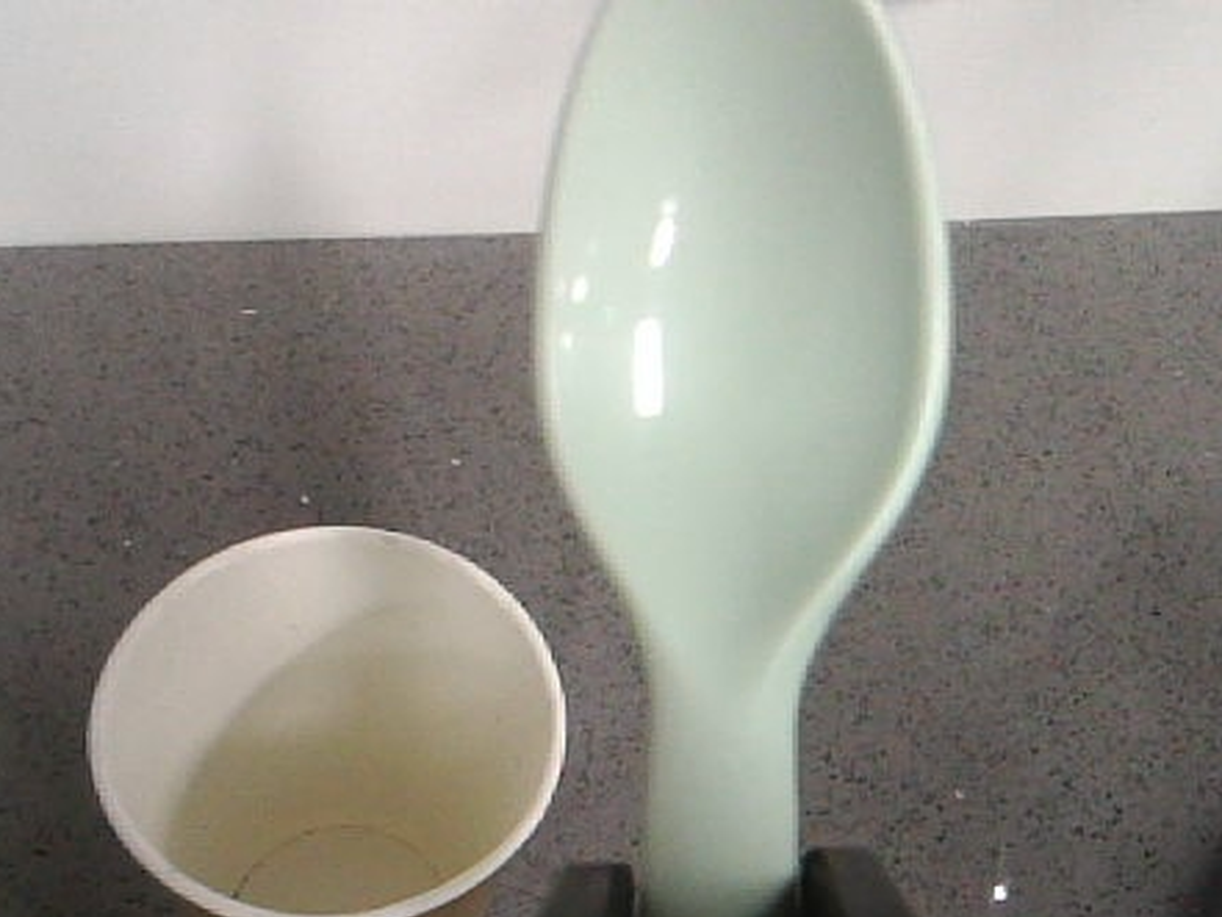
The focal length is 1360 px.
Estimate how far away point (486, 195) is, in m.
0.502
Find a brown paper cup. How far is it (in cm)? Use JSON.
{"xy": [331, 785], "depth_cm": 35.3}
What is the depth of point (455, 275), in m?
0.502
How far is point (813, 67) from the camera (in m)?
0.122
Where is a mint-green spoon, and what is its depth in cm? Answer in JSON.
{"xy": [741, 364], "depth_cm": 11.9}
